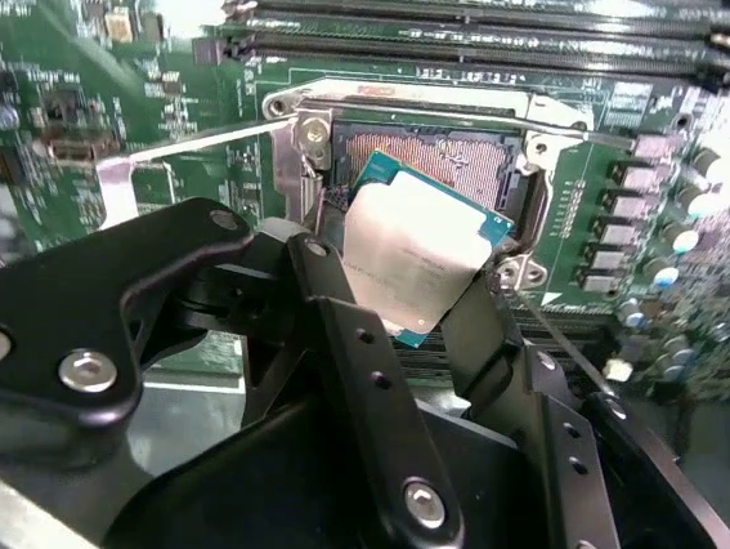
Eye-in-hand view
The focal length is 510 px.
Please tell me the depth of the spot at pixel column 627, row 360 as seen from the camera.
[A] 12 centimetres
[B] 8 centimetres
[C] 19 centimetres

C

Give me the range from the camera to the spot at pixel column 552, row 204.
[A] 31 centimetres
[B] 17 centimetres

B

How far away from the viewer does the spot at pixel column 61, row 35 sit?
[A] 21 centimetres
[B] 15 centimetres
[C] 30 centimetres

B

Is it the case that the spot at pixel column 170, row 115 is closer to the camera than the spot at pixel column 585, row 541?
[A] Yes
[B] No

B

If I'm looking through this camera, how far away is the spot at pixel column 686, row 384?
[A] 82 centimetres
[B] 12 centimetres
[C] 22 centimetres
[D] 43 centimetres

C

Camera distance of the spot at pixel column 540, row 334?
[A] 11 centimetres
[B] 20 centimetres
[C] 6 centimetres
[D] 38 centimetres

B

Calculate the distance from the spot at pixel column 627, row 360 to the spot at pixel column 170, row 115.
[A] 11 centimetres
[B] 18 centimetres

B

